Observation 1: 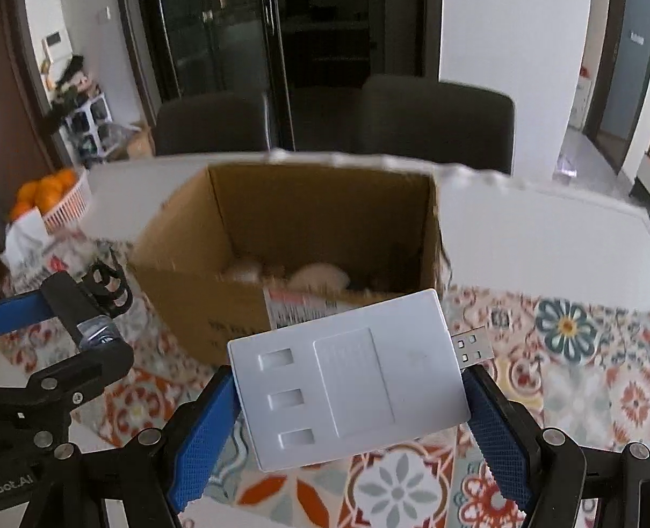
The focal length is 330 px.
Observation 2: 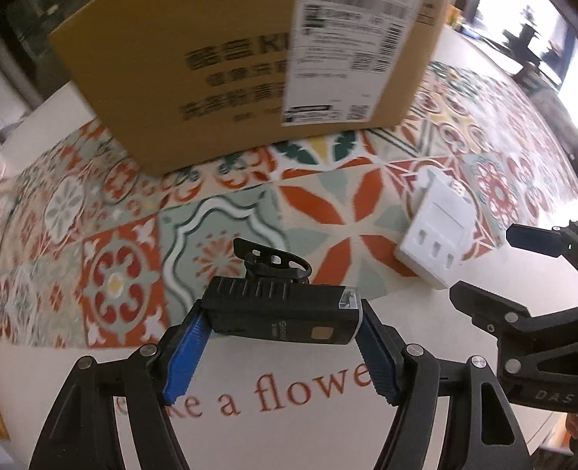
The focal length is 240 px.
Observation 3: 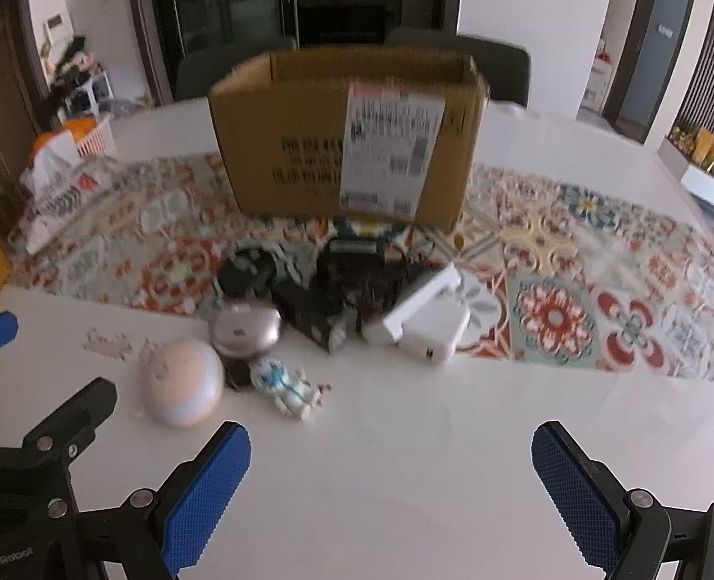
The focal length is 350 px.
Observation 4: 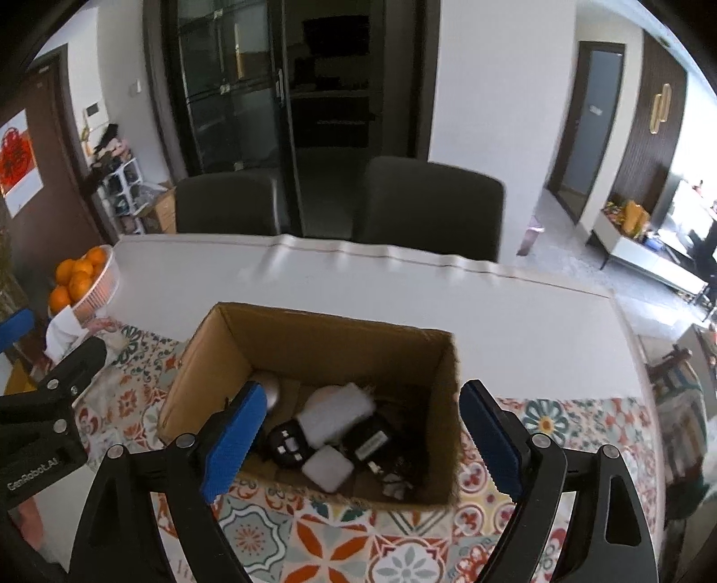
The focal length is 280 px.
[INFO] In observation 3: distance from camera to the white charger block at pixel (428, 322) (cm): 24.2
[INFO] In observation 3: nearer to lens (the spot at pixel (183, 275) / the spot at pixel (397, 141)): spot at pixel (397, 141)
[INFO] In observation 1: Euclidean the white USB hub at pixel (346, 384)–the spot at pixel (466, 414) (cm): 4.2
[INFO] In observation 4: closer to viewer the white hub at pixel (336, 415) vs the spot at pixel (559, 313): white hub at pixel (336, 415)
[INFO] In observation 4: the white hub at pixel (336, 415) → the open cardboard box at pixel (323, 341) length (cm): 8.3
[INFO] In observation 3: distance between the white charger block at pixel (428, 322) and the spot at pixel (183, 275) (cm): 24.8
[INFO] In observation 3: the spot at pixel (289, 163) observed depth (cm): 30.5
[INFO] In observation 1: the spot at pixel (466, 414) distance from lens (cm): 9.4
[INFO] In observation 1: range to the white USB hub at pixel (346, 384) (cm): 10.2
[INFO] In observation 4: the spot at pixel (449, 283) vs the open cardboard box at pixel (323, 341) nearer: open cardboard box at pixel (323, 341)
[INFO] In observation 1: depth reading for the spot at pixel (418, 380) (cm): 9.9
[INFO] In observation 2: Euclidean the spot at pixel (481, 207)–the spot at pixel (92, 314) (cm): 35.7
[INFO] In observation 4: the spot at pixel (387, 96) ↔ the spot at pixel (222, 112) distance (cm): 92.8
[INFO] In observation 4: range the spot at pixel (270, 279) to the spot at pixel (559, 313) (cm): 56.2
